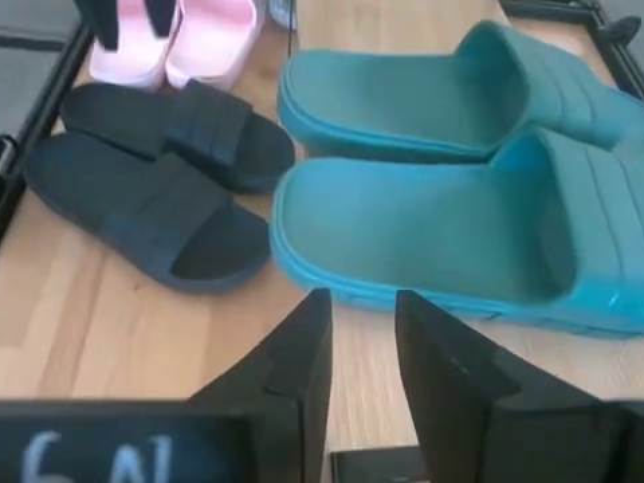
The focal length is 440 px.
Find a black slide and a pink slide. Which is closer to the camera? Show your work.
Black slide: at (158, 212), depth ≈ 35.1 cm
Pink slide: at (220, 26), depth ≈ 53.2 cm
Compare the depths: 35.1 < 53.2
Closer to the camera: black slide
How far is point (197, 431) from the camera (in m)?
0.033
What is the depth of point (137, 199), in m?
0.351
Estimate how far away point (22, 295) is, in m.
0.362
